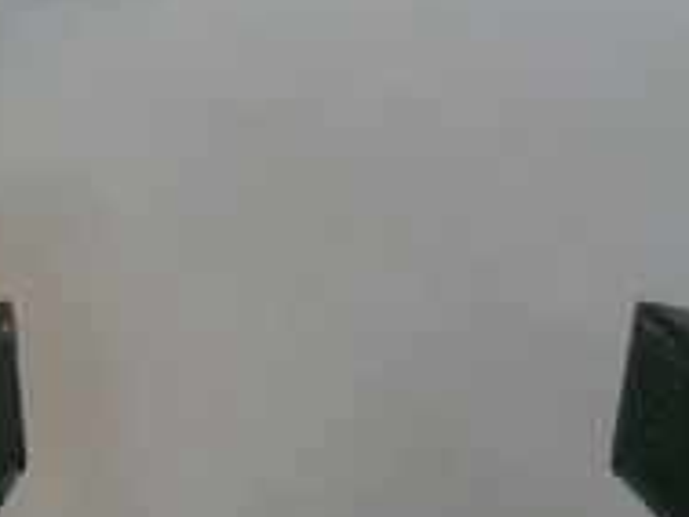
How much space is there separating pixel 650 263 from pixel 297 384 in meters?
0.088

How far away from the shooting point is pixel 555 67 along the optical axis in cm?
23.1

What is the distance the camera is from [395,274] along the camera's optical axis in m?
0.192

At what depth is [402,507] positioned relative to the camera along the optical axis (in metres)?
0.162

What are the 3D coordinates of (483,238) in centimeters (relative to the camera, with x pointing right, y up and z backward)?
(3.3, 0.5, -19.8)

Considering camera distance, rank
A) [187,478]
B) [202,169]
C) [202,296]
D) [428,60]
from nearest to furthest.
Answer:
[187,478] < [202,296] < [202,169] < [428,60]

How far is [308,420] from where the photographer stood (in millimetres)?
171

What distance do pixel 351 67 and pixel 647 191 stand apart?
85mm

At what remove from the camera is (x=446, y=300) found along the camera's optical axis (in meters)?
0.189

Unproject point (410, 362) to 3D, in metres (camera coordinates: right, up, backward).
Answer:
(0.014, -0.023, -0.180)

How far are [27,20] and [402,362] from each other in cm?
15.9

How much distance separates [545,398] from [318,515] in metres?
0.055

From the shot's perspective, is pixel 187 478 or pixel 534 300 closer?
pixel 187 478

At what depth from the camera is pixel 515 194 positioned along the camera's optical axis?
206mm

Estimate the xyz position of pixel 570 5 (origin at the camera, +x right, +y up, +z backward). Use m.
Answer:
(0.065, 0.074, -0.246)

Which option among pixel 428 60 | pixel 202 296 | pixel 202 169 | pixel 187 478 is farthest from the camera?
pixel 428 60

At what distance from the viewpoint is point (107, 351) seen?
0.584 feet

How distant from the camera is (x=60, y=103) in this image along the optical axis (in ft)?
0.724

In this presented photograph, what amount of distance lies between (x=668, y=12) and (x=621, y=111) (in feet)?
0.142

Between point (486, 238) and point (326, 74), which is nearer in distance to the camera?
point (486, 238)

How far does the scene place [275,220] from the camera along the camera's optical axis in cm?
20.0

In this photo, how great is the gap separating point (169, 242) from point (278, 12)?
88mm

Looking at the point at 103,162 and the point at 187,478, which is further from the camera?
the point at 103,162
